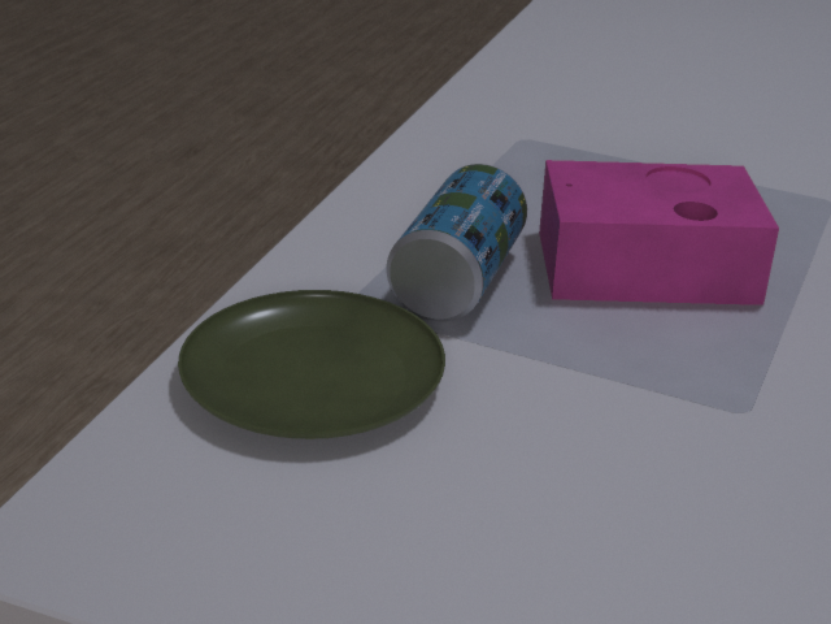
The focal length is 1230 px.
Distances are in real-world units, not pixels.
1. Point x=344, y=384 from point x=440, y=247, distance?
11.0cm
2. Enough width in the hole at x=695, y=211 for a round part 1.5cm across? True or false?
True
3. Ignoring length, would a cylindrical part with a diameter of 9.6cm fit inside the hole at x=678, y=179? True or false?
False
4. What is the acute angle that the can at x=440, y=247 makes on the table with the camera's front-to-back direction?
18°
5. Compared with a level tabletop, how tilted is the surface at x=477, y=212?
26°
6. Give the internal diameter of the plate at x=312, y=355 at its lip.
15.7cm
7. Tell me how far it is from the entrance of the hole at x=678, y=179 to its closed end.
0.3cm
